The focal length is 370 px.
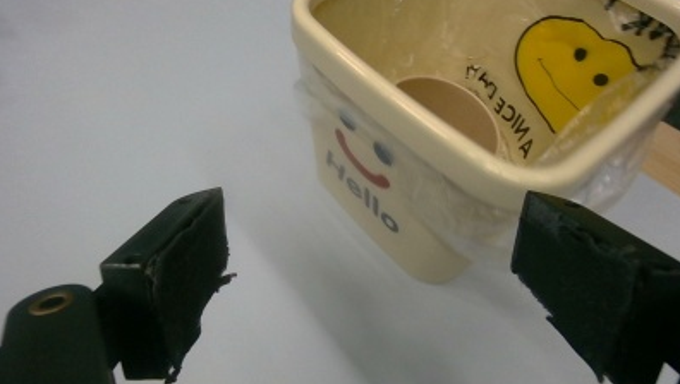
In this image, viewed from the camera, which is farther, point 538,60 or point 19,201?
point 19,201

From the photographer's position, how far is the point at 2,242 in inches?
10.44

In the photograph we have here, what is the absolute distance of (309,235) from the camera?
27.8cm

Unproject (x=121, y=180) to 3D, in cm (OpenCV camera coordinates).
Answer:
(-17.6, -0.9, 29.6)

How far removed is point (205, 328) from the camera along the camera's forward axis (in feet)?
0.793

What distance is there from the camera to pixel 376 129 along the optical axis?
6.92 inches

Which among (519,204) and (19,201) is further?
(19,201)

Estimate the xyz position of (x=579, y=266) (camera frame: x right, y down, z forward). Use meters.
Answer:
(0.047, 0.015, 0.074)

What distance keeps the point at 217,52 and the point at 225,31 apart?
0.108 ft

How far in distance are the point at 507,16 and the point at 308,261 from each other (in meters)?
0.219

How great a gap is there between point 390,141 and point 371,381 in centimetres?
15.3

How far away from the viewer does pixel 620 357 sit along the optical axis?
6.7 centimetres

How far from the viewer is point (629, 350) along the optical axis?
66 millimetres

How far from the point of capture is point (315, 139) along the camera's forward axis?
253mm

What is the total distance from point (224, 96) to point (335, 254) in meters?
0.186

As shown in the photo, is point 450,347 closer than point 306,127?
Yes

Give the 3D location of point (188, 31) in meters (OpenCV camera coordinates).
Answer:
(-0.161, -0.170, 0.391)

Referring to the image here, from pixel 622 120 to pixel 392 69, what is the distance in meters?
0.168

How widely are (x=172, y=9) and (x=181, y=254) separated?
16.87 inches

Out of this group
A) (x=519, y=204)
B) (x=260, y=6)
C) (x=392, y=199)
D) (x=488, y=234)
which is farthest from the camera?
(x=260, y=6)

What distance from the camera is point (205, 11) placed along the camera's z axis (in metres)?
0.409

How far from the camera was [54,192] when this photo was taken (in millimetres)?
288

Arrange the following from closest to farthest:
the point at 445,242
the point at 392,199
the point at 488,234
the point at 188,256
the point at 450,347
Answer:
the point at 188,256, the point at 488,234, the point at 445,242, the point at 392,199, the point at 450,347
